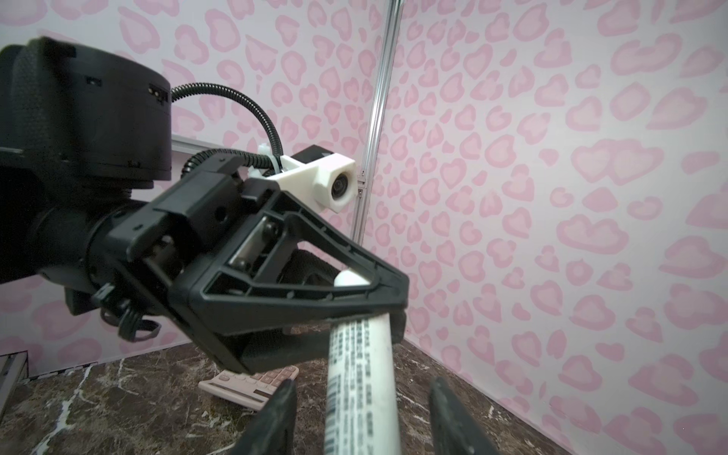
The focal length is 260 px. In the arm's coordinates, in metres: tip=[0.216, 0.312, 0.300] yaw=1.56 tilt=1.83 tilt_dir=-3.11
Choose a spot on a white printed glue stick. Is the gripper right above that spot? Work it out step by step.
White printed glue stick: pixel (362, 374)
Where the gripper would land: (359, 374)
Error right in the image ≈ 0.001 m
Error up in the image ≈ -0.004 m
Image right, in the arm's axes = (cos(yaw), sin(yaw)) = (cos(1.56), sin(1.56)) = (0.011, 1.000)
Image up, in the arm's axes = (-sin(yaw), cos(yaw)) = (-1.000, 0.011)
Move = error right × image right + error up × image up = 0.001 × (0.011, 1.000) + (-0.004) × (-1.000, 0.011) = (0.004, 0.001) m
Target = tip + move = (0.216, 0.312) + (0.004, 0.001) = (0.220, 0.313) m
Length of the move = √(0.004² + 0.001²) = 0.004 m
Lined up (within 0.02 m)? 0.004 < 0.02, so yes
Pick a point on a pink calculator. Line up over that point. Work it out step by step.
Pink calculator: pixel (252, 384)
Where the gripper would land: (359, 374)
Error right in the image ≈ -0.141 m
Error up in the image ≈ 0.299 m, ignoring height (the point only appears below the landing spot because of the viewpoint)
Image right, in the arm's axes = (cos(yaw), sin(yaw)) = (cos(1.56), sin(1.56)) = (0.011, 1.000)
Image up, in the arm's axes = (-sin(yaw), cos(yaw)) = (-1.000, 0.011)
Move = error right × image right + error up × image up = -0.141 × (0.011, 1.000) + 0.299 × (-1.000, 0.011) = (-0.301, -0.138) m
Target = tip + move = (0.216, 0.312) + (-0.301, -0.138) = (-0.085, 0.174) m
Length of the move = √((-0.301)² + (-0.138)²) = 0.331 m
Lined up to begin with (within 0.02 m)? 0.331 ≥ 0.02, so no
